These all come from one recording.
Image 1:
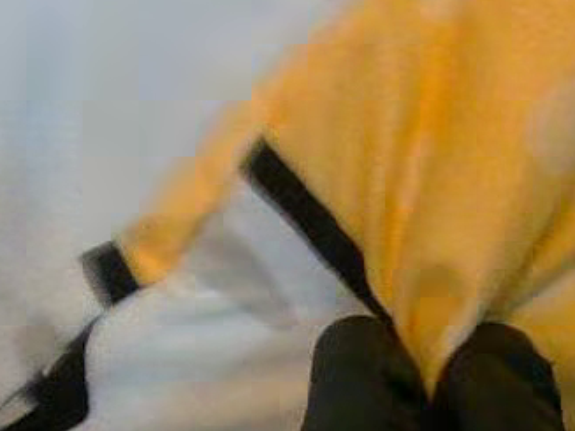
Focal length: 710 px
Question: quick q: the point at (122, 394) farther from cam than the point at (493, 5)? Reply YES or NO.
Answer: YES

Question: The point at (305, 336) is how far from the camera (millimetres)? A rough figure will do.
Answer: 99

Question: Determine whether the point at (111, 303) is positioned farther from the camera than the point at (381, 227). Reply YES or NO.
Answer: YES

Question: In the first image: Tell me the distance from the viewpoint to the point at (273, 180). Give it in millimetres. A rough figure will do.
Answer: 98

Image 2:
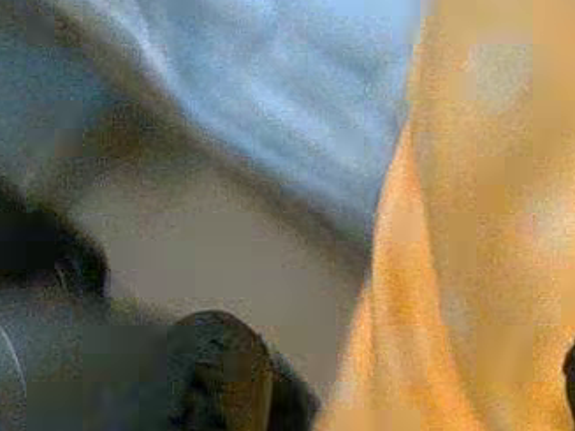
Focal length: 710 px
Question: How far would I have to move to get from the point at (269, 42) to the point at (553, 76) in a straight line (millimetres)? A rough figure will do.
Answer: 164

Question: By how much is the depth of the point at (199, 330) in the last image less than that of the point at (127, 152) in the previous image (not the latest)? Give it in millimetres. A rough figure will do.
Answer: 24

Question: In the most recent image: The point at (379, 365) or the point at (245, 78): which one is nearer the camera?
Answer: point at (379, 365)

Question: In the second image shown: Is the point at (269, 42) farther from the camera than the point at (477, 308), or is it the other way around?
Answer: point at (269, 42)

